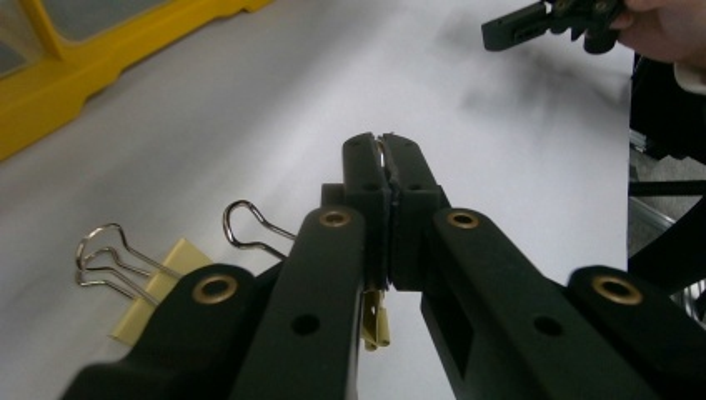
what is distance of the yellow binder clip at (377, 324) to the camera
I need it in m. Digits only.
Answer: 0.102
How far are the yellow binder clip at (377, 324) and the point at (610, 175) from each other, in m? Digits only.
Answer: 0.271
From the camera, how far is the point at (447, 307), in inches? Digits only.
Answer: 3.2
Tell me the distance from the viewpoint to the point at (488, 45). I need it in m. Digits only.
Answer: 0.256
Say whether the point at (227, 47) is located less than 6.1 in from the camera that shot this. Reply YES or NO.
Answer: NO
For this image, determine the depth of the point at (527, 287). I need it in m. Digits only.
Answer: 0.061
